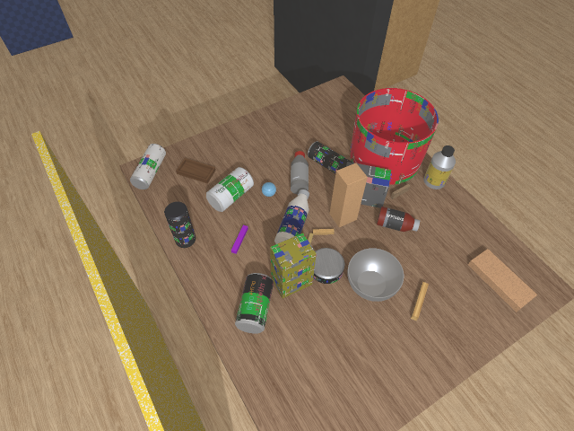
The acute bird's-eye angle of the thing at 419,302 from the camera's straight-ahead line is 24 deg.
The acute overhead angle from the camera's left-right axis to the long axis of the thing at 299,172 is 89 deg.
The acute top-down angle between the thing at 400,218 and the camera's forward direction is 73 deg.
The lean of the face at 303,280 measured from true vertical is 0 deg.
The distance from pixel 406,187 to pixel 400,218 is 13 centimeters.
